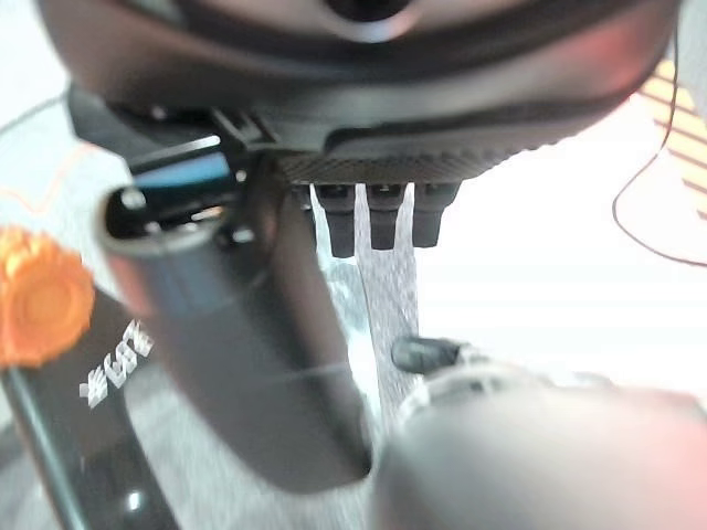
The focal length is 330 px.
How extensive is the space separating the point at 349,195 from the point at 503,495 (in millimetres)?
110

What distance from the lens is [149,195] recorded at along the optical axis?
4.8 centimetres

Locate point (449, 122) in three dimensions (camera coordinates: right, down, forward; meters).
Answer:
(0.014, -0.022, 0.047)

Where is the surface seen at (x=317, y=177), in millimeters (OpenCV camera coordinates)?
(-7, -20, 68)

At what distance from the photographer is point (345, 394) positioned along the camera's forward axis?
2.65 inches

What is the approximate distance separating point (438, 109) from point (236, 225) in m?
0.03

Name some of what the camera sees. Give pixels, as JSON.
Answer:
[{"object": "pineapple", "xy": [39, 297]}]

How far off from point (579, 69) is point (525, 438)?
0.10 meters

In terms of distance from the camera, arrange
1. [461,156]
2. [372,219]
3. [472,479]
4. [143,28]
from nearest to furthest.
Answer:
[143,28] < [461,156] < [472,479] < [372,219]

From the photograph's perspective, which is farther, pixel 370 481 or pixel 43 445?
pixel 43 445

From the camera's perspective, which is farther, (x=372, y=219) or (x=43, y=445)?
(x=43, y=445)

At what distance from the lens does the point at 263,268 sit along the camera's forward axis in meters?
0.05

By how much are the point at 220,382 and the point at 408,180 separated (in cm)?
5.6

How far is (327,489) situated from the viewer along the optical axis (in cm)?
7.7

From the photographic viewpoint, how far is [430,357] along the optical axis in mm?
572

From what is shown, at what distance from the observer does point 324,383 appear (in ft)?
0.20

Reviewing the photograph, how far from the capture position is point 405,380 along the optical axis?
0.55 meters

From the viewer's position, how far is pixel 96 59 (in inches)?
1.56
